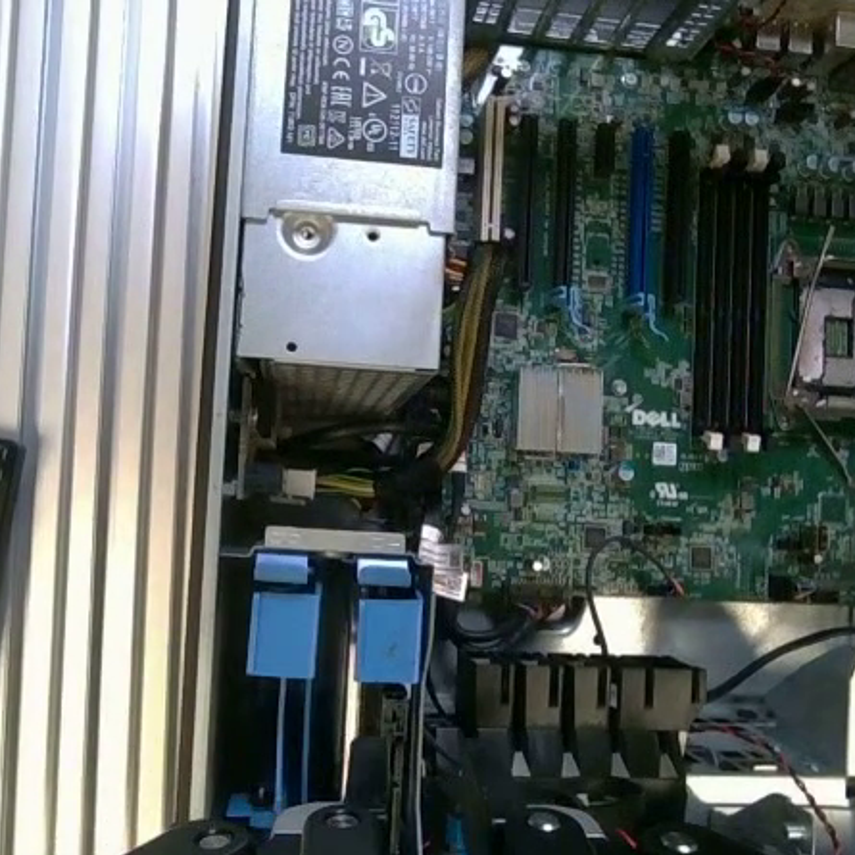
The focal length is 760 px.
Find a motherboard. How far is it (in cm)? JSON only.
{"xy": [738, 331], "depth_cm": 39.1}
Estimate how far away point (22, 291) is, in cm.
38.6
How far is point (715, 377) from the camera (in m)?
0.388
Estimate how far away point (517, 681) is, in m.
0.308
